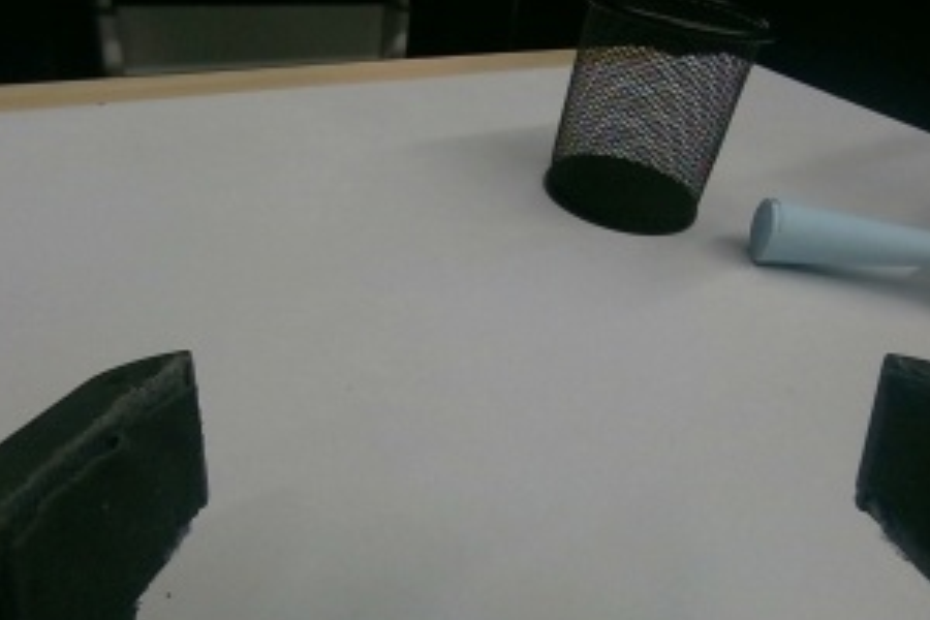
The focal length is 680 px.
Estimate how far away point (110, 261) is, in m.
0.25
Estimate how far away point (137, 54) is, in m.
1.50
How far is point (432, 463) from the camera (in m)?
0.20
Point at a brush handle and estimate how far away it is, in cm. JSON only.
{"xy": [801, 234], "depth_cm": 31.3}
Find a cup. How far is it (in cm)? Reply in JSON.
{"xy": [671, 41], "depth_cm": 28.3}
